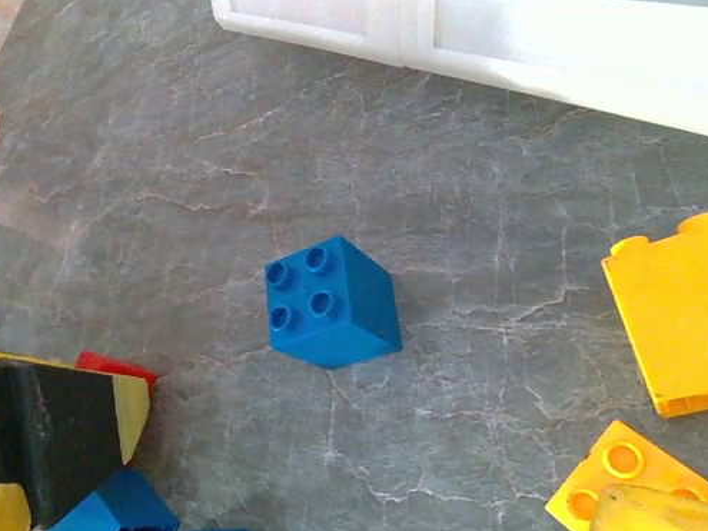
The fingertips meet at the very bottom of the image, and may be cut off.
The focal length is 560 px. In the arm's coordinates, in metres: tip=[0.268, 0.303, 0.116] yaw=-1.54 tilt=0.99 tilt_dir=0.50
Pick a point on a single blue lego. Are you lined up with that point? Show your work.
Single blue lego: pixel (331, 304)
Spot straight below the gripper: (493, 520)
Error right in the picture ~ -0.029 m
Error up in the picture ~ 0.063 m
Picture right, in the arm's axes = (cos(yaw), sin(yaw)) = (cos(-1.54), sin(-1.54)) = (0.031, -1.000)
Picture up, in the arm's axes = (-sin(yaw), cos(yaw)) = (1.000, 0.031)
Move = error right * picture right + error up * picture up = -0.029 * (0.031, -1.000) + 0.063 * (1.000, 0.031) = (0.062, 0.031) m
Goal = tip + move = (0.268, 0.303) + (0.062, 0.031) = (0.330, 0.334) m
Distance to move = sqrt(0.062**2 + 0.031**2) = 0.069 m
Lined up (within 0.02 m)? 0.069 >= 0.02, so no
